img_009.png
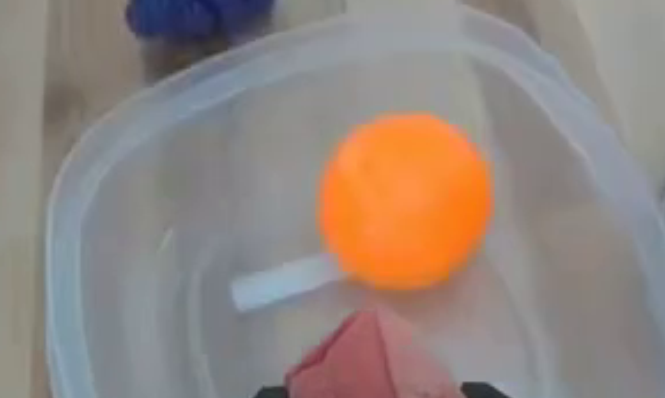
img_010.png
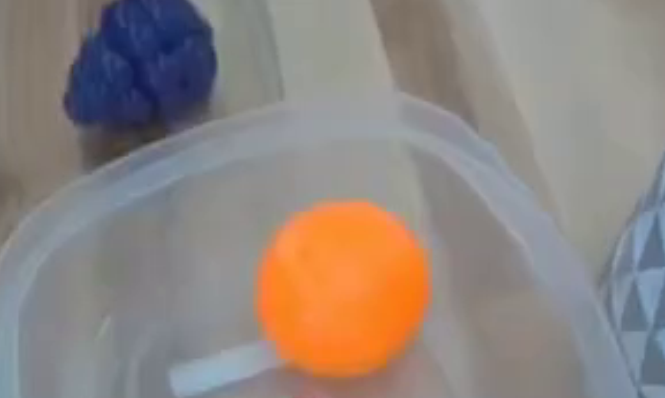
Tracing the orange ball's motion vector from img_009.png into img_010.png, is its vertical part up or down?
down
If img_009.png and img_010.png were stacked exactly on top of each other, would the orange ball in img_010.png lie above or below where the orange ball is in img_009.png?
below
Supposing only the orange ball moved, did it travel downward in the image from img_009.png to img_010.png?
yes
